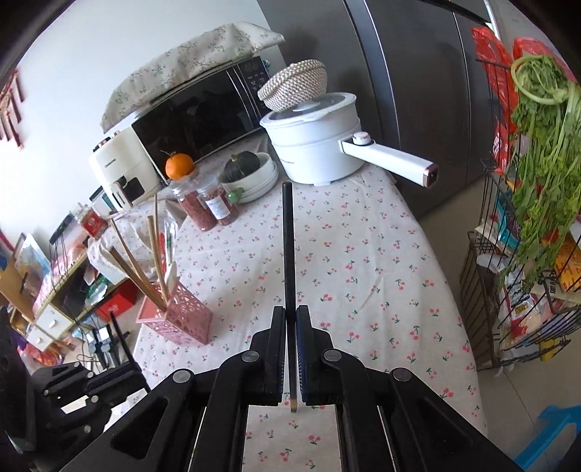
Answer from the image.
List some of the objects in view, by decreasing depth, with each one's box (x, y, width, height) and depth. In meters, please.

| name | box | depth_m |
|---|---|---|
| white air fryer | [89, 127, 72, 84] | 0.551 |
| black microwave oven | [132, 56, 138, 127] | 0.540 |
| dark green squash | [221, 151, 39, 32] | 0.522 |
| white bowl | [220, 152, 58, 51] | 0.516 |
| orange fruit | [165, 153, 29, 27] | 0.512 |
| glass jar | [195, 174, 43, 51] | 0.460 |
| glass jar | [171, 174, 46, 58] | 0.458 |
| white electric pot | [260, 93, 177, 94] | 0.413 |
| woven beige basket | [257, 59, 70, 53] | 0.361 |
| pink plastic basket | [136, 282, 76, 63] | 0.303 |

